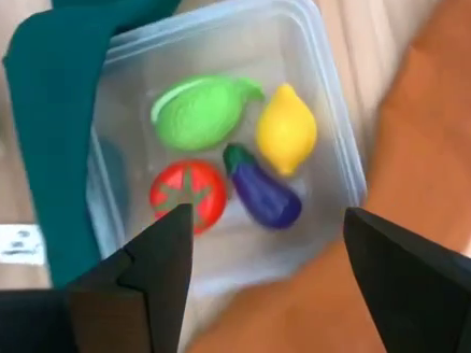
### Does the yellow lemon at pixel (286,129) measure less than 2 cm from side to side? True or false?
false

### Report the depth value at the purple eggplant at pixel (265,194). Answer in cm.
24.8 cm

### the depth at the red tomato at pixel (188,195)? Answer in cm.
23.8 cm

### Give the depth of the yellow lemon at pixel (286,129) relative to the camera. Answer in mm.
233 mm

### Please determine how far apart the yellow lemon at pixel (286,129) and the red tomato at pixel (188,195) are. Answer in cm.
7.9 cm

